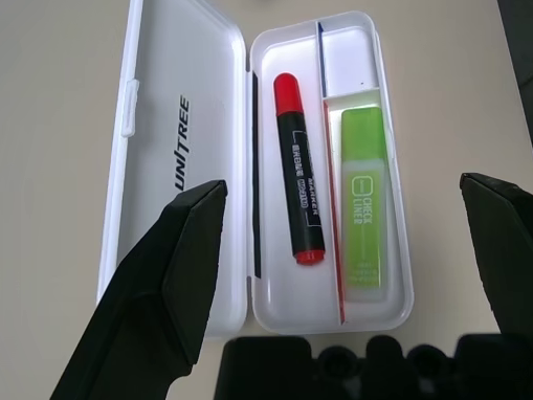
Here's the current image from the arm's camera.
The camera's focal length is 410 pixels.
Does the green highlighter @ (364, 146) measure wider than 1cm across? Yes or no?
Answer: Yes.
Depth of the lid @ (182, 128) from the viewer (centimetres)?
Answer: 21.9cm.
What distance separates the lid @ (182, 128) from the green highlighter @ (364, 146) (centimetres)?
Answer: 10.1cm.
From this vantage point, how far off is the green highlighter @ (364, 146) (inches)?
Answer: 9.4in.
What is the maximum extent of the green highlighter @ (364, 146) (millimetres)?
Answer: 110mm.
